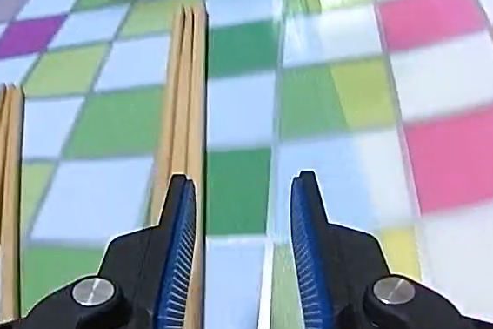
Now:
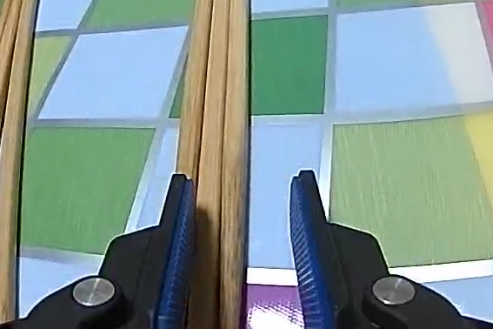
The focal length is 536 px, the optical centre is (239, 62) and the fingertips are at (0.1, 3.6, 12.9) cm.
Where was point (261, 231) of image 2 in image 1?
out of view
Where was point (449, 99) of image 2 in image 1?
[370, 219]
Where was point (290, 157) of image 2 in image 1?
[239, 274]
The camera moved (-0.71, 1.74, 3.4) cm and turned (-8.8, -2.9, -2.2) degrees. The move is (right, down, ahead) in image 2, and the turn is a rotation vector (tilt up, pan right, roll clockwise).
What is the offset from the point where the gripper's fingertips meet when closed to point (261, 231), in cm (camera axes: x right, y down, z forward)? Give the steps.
In image 1: out of view, so can't triangulate
Depth ≈ 12.8 cm
Right of the camera ≈ 0.5 cm
Down from the camera ≈ 4.2 cm
Offset = (right, down, depth) − fingertips = (0.5, 4.2, 12.8) − (0.1, 3.6, 12.9) = (0.4, 0.6, -0.1) cm
Between the fingers? yes
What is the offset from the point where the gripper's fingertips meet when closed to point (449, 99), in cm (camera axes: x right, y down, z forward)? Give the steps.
In image 1: (370, 219)
Lens distortion: too large to triangulate
Depth ≈ 14.1 cm
Right of the camera ≈ 5.8 cm
Down from the camera ≈ 1.0 cm
Offset = (right, down, depth) − fingertips = (5.8, 1.0, 14.1) − (0.1, 3.6, 12.9) = (5.7, -2.6, 1.2) cm
Between the fingers? no
